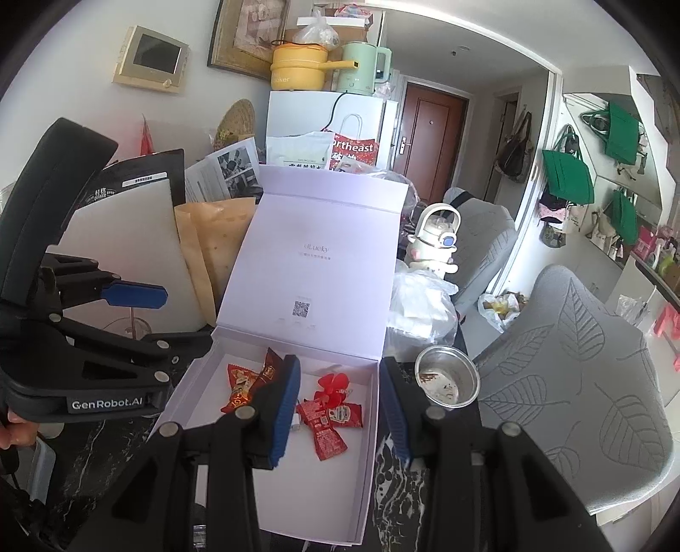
Which half of the picture would contain the dirty silver metal cup, left or right, after a flip that keeps the left and right edges where they are?
right
Suppose this picture is shown in an ordinary, unmirrored preview. Does the dirty silver metal cup appear on the left or right side of the box lid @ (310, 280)?
right
